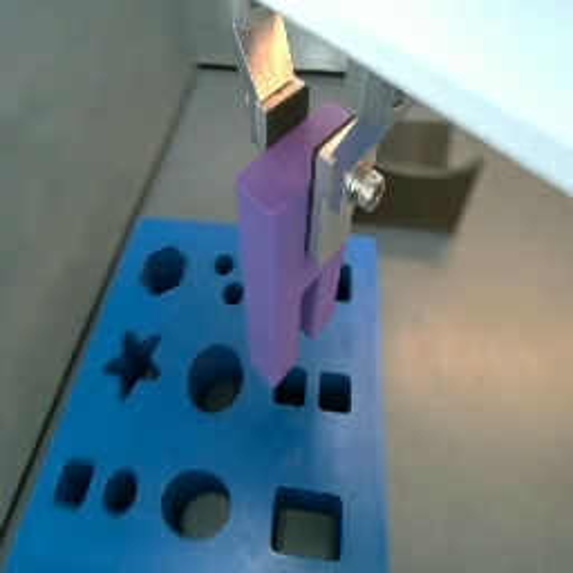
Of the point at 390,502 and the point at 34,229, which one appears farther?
the point at 34,229

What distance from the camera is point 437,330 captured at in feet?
1.09

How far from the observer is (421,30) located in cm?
6.8

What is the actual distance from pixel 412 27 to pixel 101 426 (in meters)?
0.26

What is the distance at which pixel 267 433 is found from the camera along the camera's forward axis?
24.4 centimetres

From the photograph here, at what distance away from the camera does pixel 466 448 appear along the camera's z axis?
11.10 inches

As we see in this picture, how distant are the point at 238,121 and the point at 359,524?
1.361 ft

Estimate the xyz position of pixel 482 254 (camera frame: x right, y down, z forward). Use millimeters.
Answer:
(216, -28, 371)

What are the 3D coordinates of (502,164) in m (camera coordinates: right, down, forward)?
(0.278, -0.117, 0.433)

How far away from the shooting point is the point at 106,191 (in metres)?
0.38

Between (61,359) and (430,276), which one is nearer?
(61,359)

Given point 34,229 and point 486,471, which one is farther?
point 34,229

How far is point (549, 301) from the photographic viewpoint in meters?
0.34

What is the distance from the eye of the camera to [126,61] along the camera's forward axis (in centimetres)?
41.0

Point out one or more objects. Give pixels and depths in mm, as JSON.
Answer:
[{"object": "blue block", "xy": [135, 459], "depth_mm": 238}, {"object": "peg", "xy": [280, 258], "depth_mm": 136}]

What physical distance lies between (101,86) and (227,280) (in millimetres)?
225

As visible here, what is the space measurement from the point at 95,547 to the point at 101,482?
2.9 centimetres

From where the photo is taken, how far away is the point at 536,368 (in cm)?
31.0
